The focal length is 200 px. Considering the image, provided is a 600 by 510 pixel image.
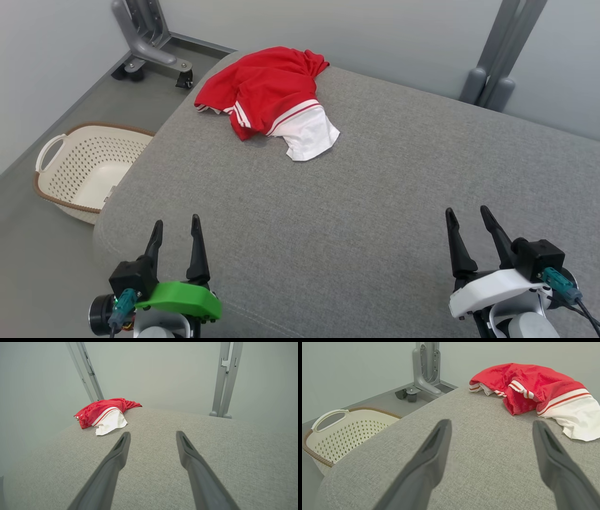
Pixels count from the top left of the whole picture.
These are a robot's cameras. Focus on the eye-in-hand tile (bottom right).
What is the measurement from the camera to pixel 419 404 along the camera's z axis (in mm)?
1054

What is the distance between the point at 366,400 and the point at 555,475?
916 millimetres

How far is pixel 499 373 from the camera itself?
0.43m

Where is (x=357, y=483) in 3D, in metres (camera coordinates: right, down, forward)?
(-0.109, 0.067, 0.263)

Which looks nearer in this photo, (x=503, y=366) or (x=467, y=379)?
(x=503, y=366)

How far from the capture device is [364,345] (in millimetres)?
785

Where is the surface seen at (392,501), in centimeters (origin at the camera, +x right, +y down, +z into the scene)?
(-1.8, 2.4, 6.8)

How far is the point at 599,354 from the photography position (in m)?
0.62

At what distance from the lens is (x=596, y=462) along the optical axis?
0.26 meters

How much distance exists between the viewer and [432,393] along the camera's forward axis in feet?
3.33

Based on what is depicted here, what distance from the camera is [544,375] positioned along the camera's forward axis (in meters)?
0.37

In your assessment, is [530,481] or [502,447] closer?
[530,481]

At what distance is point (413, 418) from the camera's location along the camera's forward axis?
0.36 metres

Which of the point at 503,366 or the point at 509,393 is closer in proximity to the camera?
the point at 509,393

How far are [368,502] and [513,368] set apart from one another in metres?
0.35

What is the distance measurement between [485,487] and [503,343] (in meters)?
0.74

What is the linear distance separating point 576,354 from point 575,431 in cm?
53.1
